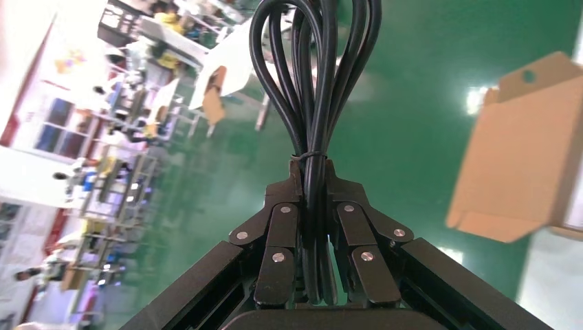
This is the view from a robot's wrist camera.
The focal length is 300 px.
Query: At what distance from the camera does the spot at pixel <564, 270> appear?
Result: 425 millimeters
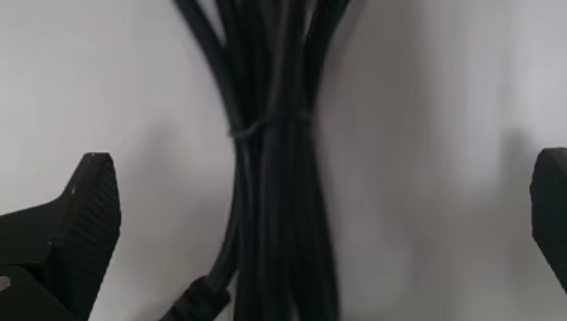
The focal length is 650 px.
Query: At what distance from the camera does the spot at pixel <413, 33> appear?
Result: 178 millimeters
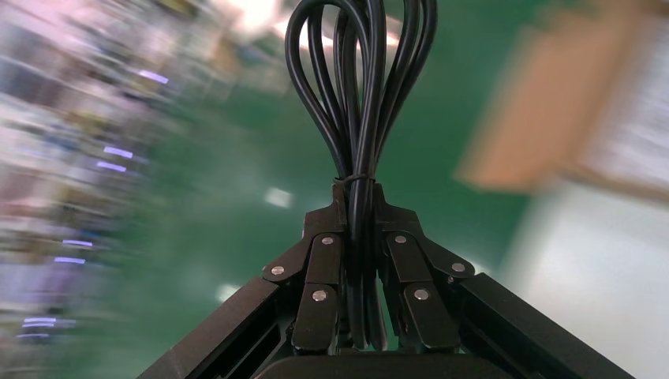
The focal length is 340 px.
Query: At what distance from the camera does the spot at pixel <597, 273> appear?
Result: 422 millimeters
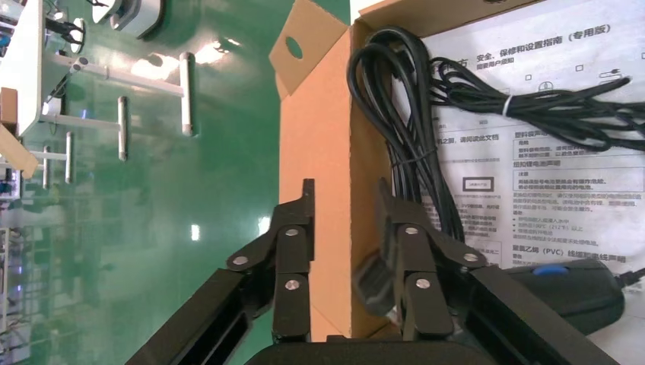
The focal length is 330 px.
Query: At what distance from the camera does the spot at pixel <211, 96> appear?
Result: 1773 millimeters
